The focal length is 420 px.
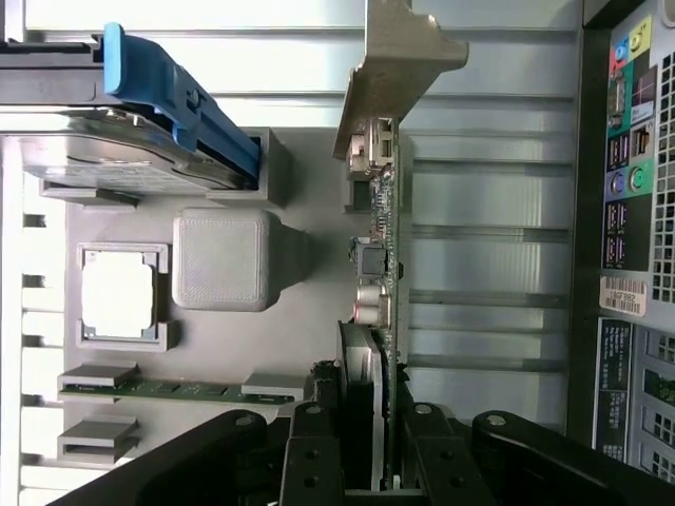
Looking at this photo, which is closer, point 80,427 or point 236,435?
point 236,435

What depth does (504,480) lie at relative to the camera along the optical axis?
0.097m

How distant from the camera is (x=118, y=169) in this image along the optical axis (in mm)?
165

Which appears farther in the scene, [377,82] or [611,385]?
[611,385]

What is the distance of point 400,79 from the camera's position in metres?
0.102

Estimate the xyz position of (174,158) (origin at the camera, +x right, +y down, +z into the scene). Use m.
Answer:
(-0.058, -0.036, 0.147)

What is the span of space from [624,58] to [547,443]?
8.57 inches

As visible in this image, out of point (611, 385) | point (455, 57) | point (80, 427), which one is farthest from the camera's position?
point (80, 427)

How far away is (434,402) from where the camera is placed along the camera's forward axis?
255mm

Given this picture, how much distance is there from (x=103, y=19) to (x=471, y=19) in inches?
9.22

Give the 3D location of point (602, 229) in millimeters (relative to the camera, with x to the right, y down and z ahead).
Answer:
(148, -16, 229)

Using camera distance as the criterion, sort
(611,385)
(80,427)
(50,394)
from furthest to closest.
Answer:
(50,394) → (80,427) → (611,385)

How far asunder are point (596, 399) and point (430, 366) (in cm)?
9.3

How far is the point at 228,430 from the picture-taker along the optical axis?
0.312 ft

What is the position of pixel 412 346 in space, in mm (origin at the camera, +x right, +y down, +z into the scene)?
(47, 55, 257)

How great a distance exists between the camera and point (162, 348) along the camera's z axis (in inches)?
9.76

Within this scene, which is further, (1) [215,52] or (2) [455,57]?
(1) [215,52]

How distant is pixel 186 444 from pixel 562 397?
0.758ft

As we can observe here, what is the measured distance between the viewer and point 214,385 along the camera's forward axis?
0.253 m

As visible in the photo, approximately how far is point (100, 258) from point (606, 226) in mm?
291

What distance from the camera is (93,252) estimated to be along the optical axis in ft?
0.815

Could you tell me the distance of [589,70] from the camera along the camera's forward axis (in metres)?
0.228

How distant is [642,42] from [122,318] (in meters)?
0.315
